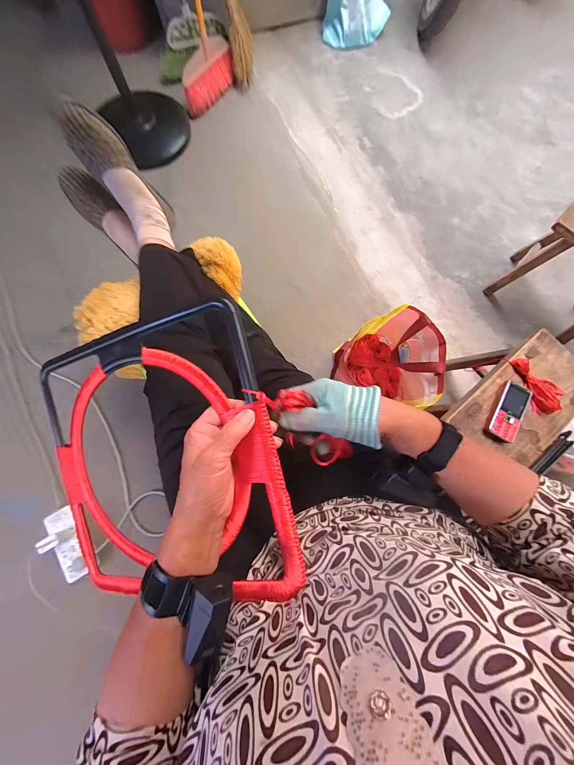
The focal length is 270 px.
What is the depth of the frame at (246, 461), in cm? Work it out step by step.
Edge pixels: (181, 311), (248, 601)
Real size parallel to the image plane ≈ 36.1 cm
Size in pixels = √((248 − 181)² + (601 − 311)²) = 298 px
Depth = focal length × real size / size in pixels = 270 × 36.1 / 298 = 32.7 cm
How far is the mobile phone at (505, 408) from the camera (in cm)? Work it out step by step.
Edge pixels: (521, 385), (498, 440)
Real size parallel to the image plane ≈ 12.4 cm
Size in pixels = √((521 − 498)² + (440 − 385)²) = 60 px
Depth = focal length × real size / size in pixels = 270 × 12.4 / 60 = 55.8 cm
